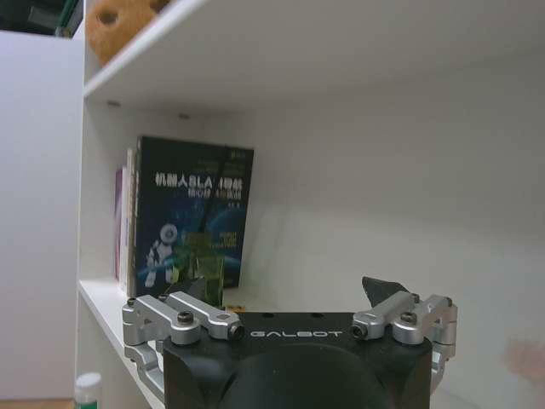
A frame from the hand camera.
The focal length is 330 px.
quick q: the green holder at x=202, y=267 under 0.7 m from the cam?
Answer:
Yes.
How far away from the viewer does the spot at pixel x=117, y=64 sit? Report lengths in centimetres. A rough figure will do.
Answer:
41 cm.
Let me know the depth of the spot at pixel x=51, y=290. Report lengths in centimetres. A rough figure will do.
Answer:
182 cm.
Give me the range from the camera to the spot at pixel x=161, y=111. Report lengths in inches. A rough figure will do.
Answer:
26 in.
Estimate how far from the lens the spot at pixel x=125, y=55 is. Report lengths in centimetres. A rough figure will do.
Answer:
38 cm.
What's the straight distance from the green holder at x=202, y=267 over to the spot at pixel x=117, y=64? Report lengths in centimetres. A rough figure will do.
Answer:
29 cm.
